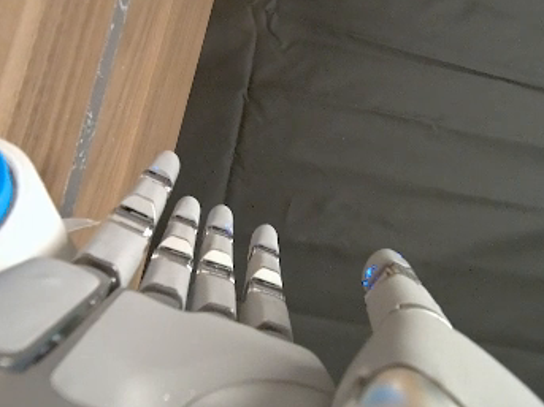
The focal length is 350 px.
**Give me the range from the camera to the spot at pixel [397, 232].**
approx. 20.9 inches

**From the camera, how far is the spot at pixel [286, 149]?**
approx. 20.4 inches

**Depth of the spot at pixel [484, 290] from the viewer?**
approx. 21.4 inches

